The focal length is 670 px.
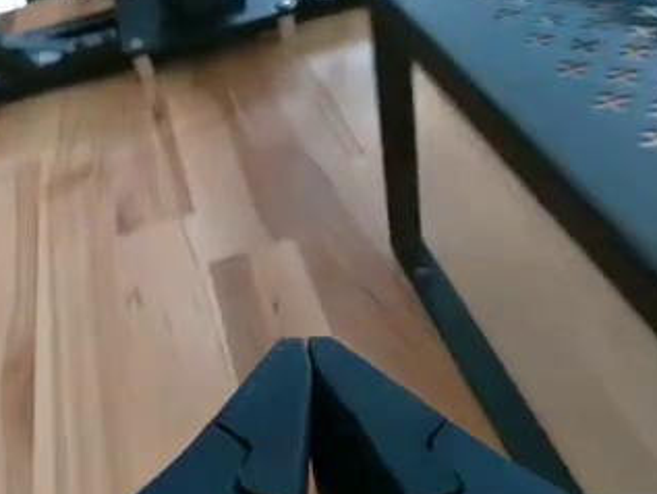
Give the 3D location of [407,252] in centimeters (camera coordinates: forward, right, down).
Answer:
(31.3, 3.5, 0.2)

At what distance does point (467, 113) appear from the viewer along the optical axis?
0.570 feet

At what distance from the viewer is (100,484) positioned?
0.815 ft

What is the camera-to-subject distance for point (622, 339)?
0.900 feet

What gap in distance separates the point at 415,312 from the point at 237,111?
0.644 feet

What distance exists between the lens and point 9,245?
35.4cm

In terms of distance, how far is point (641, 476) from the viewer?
0.235m

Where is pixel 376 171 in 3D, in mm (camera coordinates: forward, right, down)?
(365, 24, -40)

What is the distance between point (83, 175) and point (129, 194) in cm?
4.1

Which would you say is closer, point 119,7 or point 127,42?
point 127,42

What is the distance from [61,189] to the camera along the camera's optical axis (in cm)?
38.6

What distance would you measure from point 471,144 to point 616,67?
20.8 centimetres

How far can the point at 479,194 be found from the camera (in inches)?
13.54

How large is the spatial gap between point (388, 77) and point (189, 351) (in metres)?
0.141

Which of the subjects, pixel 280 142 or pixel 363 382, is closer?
pixel 363 382

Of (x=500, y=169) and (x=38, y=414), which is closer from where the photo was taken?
(x=38, y=414)

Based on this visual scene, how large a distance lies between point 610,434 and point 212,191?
0.224 m

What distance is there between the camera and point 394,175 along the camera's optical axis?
0.950 ft

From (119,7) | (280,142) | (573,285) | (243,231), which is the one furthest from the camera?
(119,7)

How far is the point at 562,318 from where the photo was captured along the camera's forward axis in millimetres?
285

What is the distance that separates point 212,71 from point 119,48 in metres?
0.072

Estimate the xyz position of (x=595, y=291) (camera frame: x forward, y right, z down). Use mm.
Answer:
(293, 109, 18)

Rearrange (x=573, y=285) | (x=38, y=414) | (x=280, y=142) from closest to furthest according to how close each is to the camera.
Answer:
(x=38, y=414), (x=573, y=285), (x=280, y=142)
